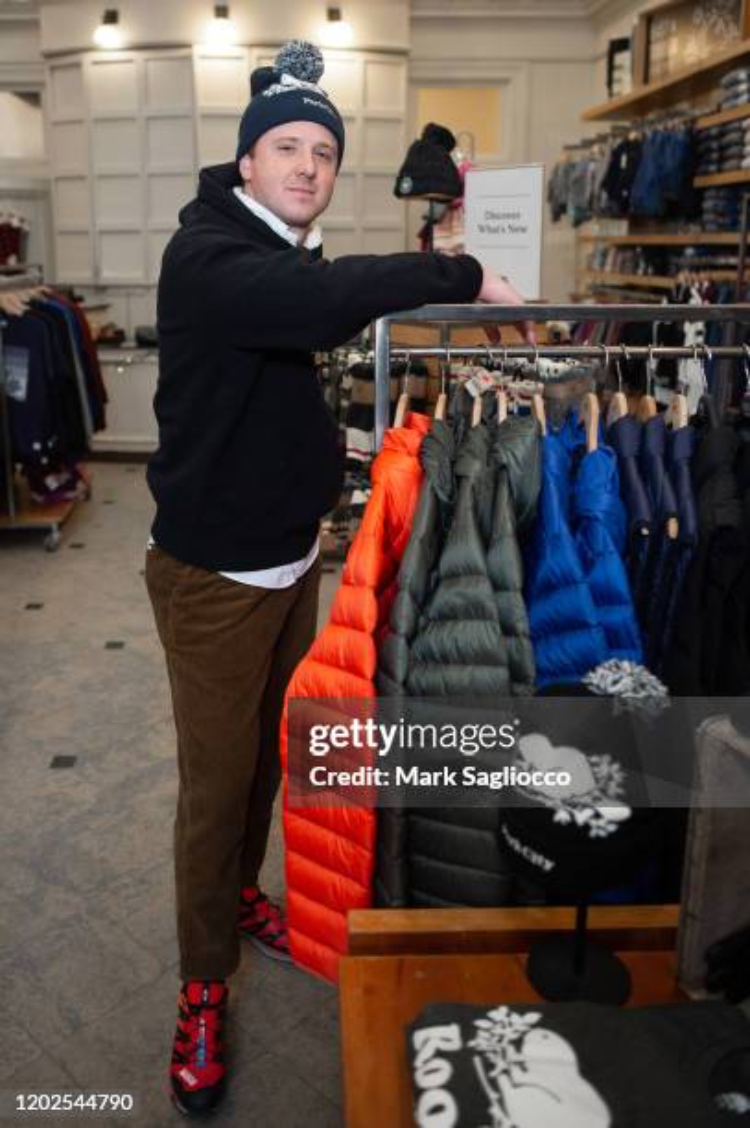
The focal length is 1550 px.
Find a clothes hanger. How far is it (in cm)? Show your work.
Position in the image: (539, 402)
Opposite edges: (537, 351), (542, 434)
Span in pixels = √((542 - 537)² + (434 - 351)²) = 83 px
True span ≈ 13.8 cm
Depth = focal length × true span / span in pixels = 1550 × 13.8 / 83 = 257.7 cm
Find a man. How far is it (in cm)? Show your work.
Position in the image: (249, 500)
Opposite edges: (190, 1112), (293, 43)
Span in pixels = √((293 - 190)² + (1112 - 43)²) = 1074 px
True span ≈ 168.0 cm
Depth = focal length × true span / span in pixels = 1550 × 168.0 / 1074 = 242.5 cm
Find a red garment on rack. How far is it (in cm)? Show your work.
Position in the image: (347, 673)
Opposite edges: (308, 966), (413, 413)
Span in pixels = √((413 - 308)² + (966 - 413)²) = 563 px
True span ≈ 84.0 cm
Depth = focal length × true span / span in pixels = 1550 × 84.0 / 563 = 231.3 cm
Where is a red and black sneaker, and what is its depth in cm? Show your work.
Position in the image: (199, 1047)
Opposite edges: (194, 1114), (201, 981)
Span in pixels = √((201 - 194)² + (1114 - 981)²) = 133 px
True span ≈ 22.5 cm
Depth = focal length × true span / span in pixels = 1550 × 22.5 / 133 = 262.2 cm
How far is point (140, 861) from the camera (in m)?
3.35
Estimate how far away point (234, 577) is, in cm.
249.2
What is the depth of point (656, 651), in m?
2.42
